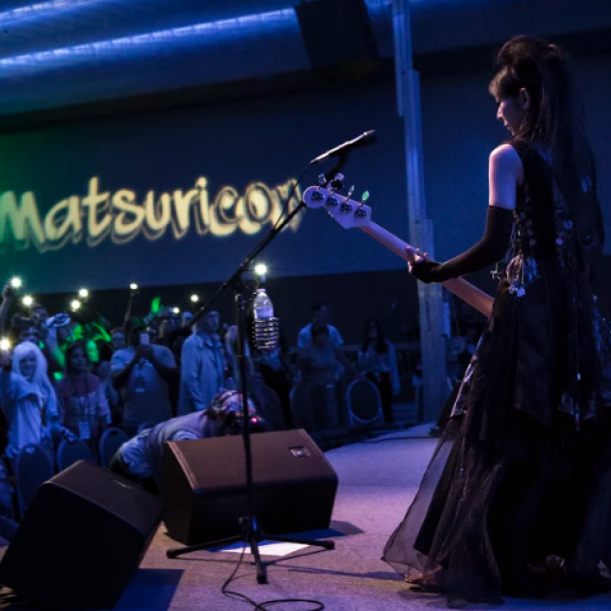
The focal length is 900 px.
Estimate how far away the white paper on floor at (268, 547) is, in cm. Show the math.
Edges: (217, 550), (308, 545)
True span parallel to the image plane: about 36.8 cm
Span in the image = sqrt((308 - 217)^2 + (550 - 545)^2) = 91 px
Distance from the camera = focal length * true span / span in the image = 900 * 36.8 / 91 = 364.0 cm
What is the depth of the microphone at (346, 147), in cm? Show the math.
Edges: (308, 163), (376, 136)
True span parallel to the image plane: about 25.2 cm
Span in the image = sqrt((376 - 308)^2 + (163 - 136)^2) = 73 px
Distance from the camera = focal length * true span / span in the image = 900 * 25.2 / 73 = 310.7 cm
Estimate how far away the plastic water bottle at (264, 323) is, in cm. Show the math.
Edges: (263, 288), (264, 350)
True span parallel to the image plane: about 23.6 cm
Span in the image = sqrt((264 - 263)^2 + (350 - 288)^2) = 62 px
Distance from the camera = focal length * true span / span in the image = 900 * 23.6 / 62 = 342.6 cm
